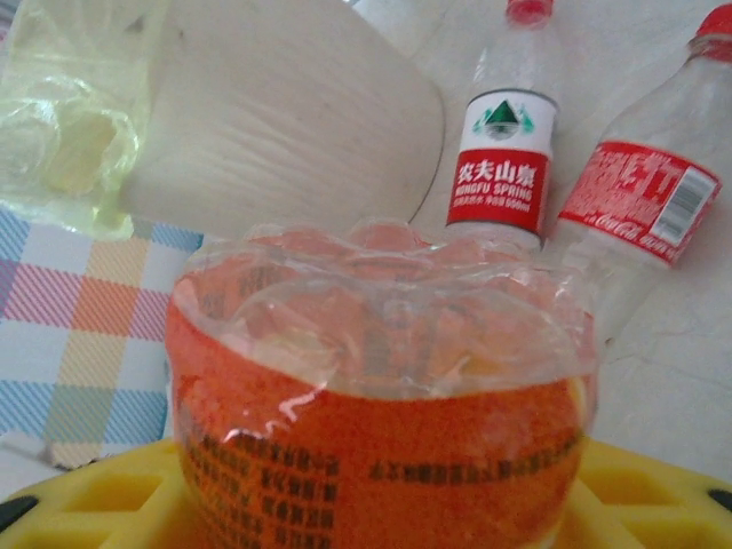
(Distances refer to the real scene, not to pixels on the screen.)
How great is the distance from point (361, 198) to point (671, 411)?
253mm

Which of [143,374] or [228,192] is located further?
[143,374]

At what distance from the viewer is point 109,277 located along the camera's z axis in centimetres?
75.9

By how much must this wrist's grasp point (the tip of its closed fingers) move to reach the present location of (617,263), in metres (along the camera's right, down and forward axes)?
(0.128, -0.041, 0.132)

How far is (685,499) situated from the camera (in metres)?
0.06

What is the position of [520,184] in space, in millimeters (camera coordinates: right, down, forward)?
(99, -56, 276)

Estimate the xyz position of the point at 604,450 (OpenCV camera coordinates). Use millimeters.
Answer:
(41, 29, 75)

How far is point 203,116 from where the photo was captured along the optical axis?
270 mm

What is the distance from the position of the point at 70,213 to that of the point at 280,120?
0.511ft

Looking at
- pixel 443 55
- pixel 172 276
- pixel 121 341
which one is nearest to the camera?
pixel 443 55

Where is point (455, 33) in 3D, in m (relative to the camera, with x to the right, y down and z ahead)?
(0.092, -0.233, 0.430)

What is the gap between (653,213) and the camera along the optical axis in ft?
0.69

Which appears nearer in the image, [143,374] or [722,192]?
[722,192]

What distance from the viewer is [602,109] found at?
299 mm

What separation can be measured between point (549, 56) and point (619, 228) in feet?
0.63

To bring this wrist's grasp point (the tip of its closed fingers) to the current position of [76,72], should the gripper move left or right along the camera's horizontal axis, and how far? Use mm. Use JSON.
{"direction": "left", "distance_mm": 146}

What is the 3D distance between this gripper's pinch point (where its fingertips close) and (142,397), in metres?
0.80

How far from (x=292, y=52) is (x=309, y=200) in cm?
10.5

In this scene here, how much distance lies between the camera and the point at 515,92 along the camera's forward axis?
285 millimetres

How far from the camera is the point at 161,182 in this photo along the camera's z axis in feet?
0.95

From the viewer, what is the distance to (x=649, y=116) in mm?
224

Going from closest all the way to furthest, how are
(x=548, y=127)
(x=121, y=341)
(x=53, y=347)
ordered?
(x=548, y=127) < (x=53, y=347) < (x=121, y=341)

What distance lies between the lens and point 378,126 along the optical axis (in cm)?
35.0

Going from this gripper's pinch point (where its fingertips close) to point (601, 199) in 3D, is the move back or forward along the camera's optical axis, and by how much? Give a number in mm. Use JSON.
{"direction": "forward", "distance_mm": 130}

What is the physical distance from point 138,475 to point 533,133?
0.927 feet

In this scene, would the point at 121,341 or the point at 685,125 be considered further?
the point at 121,341

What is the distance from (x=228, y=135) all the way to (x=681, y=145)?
0.822ft
